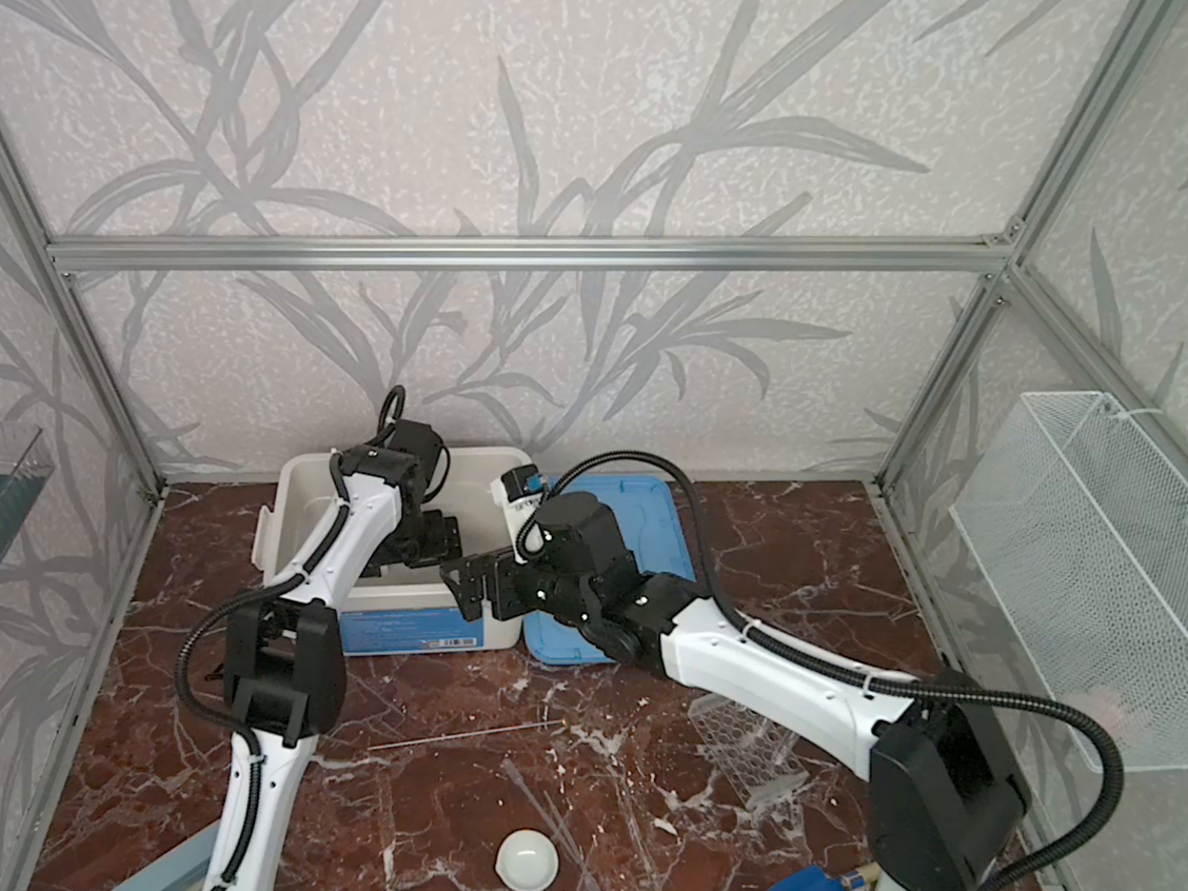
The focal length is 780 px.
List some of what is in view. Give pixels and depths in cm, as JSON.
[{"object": "clear plastic pipette", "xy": [508, 766], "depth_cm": 93.1}, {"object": "small white ceramic bowl", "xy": [527, 863], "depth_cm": 84.7}]
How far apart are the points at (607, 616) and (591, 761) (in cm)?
34.5
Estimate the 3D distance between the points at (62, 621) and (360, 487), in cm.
53.6
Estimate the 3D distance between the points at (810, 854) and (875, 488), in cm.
65.4
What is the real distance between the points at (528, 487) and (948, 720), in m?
0.397
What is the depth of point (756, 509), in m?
1.202
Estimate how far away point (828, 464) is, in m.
1.282
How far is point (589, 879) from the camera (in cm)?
84.7
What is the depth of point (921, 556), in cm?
119.9
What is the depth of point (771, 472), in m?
1.287
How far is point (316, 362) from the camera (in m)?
1.119
